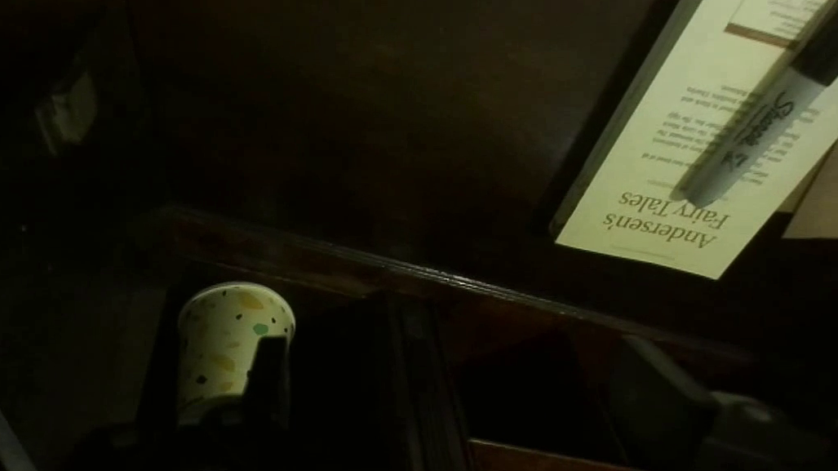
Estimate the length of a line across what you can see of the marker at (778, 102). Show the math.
Actual size ≈ 2.1 cm
Edge pixels: (765, 91), (796, 118)
Size in the image = √((796 − 765)² + (118 − 91)²) = 41 px
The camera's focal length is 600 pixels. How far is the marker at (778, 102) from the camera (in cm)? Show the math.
Distance from the camera = focal length × actual size / size in the image = 600 × 2.1 / 41 = 30.7 cm
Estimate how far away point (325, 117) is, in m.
0.355
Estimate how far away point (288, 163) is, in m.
0.375
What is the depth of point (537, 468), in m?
0.375
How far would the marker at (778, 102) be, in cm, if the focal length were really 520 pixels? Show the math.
Distance from the camera = focal length × actual size / size in the image = 520 × 2.1 / 41 = 26.6 cm
